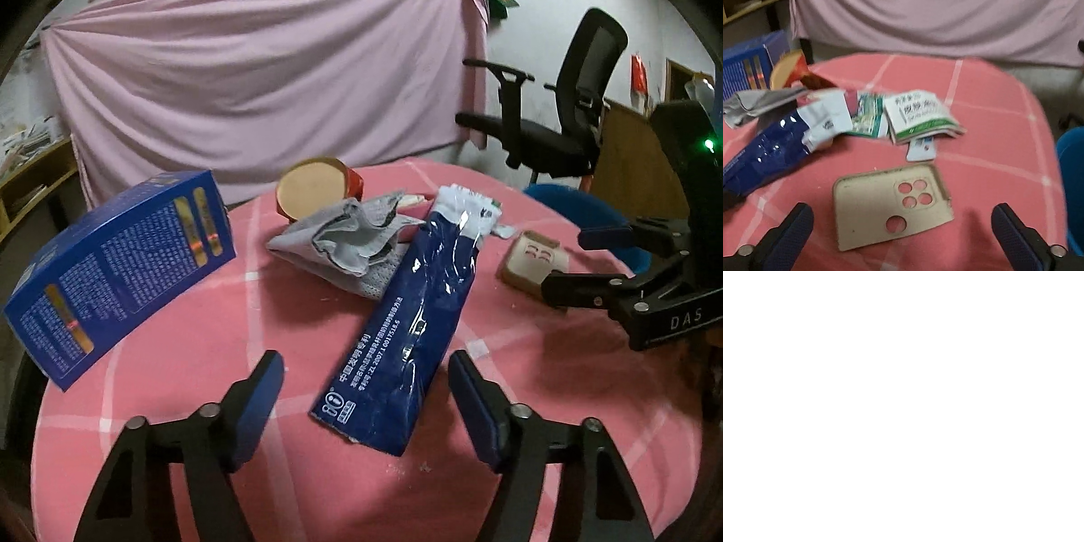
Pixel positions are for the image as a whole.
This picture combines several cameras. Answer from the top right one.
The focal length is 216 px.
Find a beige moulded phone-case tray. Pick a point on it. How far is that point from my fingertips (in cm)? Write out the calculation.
Where the fingertips would meet: pixel (901, 202), depth ≈ 12.9 cm
Beige moulded phone-case tray: pixel (867, 209), depth ≈ 13.0 cm
Forward = object depth - fingertip depth = 13.0 - 12.9 = 0.1 cm
Right of the fingertips ≈ -2.2 cm
Down from the fingertips ≈ 0.6 cm
Distance = √(forward² + right² + down²) = √(0.1² + (-2.2)² + 0.6²) = 2.3 cm
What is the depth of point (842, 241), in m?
0.116
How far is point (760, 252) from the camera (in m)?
0.060
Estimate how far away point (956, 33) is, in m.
0.896
